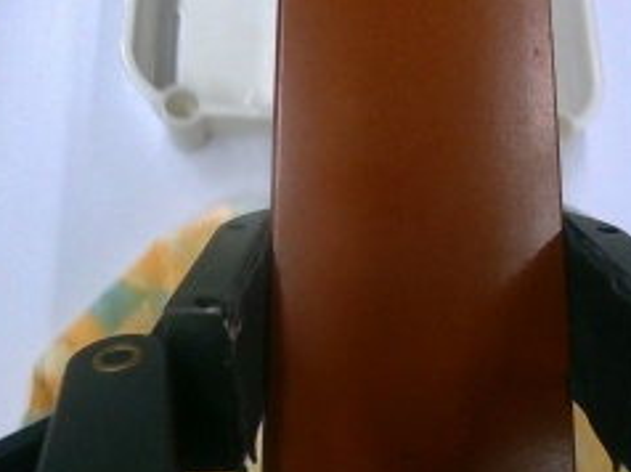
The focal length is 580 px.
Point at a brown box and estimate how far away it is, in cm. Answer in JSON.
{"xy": [420, 216], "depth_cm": 7.9}
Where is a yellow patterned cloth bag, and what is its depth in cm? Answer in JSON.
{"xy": [107, 311], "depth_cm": 22.7}
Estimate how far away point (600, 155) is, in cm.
30.5
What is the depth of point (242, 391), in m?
0.070
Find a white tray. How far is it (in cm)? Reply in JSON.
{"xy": [184, 99], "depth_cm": 21.9}
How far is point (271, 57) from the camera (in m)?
0.267
